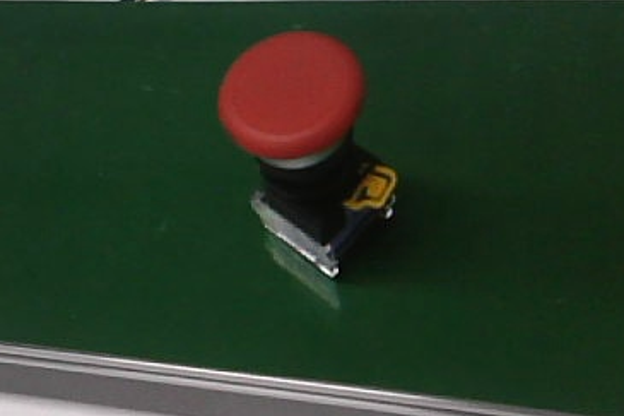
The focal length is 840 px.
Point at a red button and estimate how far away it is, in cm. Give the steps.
Position in the image: (294, 91)
Endpoints: (219, 95), (363, 95)
Size in pixels = 363 − 219 = 144 px
Real size ≈ 3.5 cm
Depth = focal length × real size ÷ size in pixels = 840 × 3.5 ÷ 144 = 20.4 cm
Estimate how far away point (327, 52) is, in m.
0.204
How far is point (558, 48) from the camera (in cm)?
28.7
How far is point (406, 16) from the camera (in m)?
0.306
